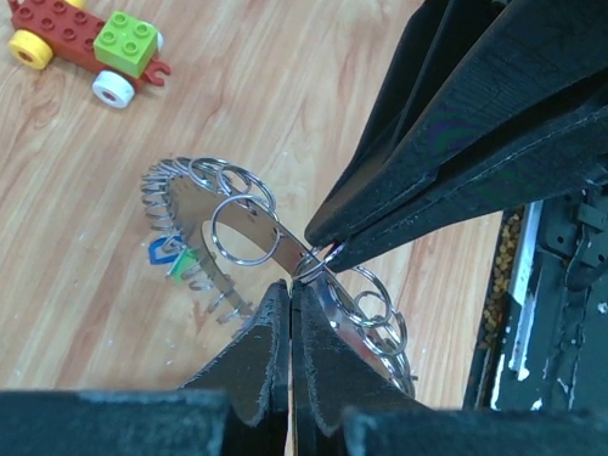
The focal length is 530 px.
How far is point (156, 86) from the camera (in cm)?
40.0
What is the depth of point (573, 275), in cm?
43.2
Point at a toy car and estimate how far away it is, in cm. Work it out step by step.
Location: (113, 46)
Edges: (10, 6), (163, 81)
Apparent span = √((163 − 10)² + (81 − 6)²) = 170 px
Physical span ≈ 11.8 cm
Depth = focal length × physical span / apparent span = 530 × 11.8 / 170 = 36.8 cm
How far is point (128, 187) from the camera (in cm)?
37.5
